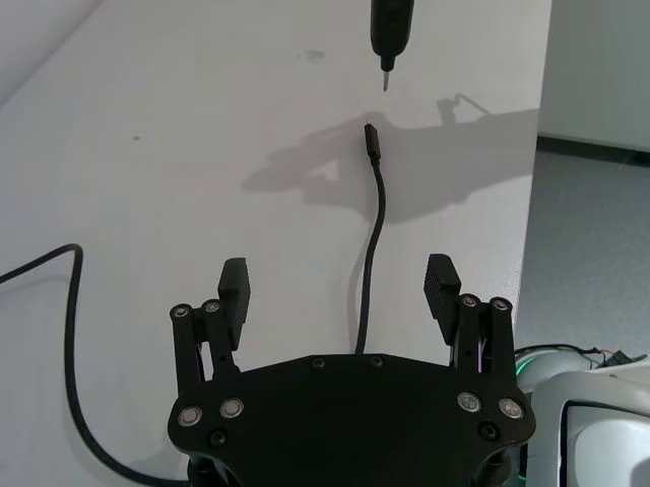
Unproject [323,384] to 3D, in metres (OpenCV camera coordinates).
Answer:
(-0.001, 0.042, 0.113)

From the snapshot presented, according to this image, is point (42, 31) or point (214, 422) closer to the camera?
point (214, 422)

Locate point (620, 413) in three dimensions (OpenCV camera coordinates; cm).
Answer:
(36.0, 21.6, 48.7)

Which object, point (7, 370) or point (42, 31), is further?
point (42, 31)

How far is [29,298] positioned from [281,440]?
33.6cm

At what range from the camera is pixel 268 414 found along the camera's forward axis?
0.105 metres

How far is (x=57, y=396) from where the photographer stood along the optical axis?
0.929ft

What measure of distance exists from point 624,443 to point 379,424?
0.538 meters

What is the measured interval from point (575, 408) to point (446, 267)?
50.0 cm

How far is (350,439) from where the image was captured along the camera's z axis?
0.099m

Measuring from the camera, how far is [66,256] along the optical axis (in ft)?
1.148

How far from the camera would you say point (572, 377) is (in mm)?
556

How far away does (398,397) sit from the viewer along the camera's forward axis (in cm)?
10.9

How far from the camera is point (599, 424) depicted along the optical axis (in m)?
0.490

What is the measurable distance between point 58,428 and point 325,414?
25.9cm

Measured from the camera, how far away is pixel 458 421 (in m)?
0.102

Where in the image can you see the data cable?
(377,219)

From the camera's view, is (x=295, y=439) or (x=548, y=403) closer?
(x=295, y=439)
